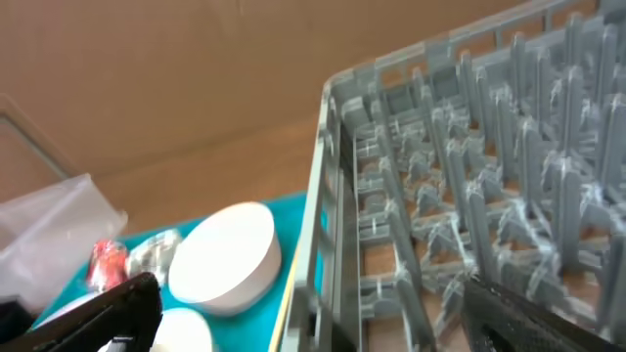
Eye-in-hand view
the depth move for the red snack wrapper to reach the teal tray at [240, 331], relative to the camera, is closer
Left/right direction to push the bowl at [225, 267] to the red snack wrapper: left.
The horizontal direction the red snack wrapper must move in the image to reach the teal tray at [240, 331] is right.
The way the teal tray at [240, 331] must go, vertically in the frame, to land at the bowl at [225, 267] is up.
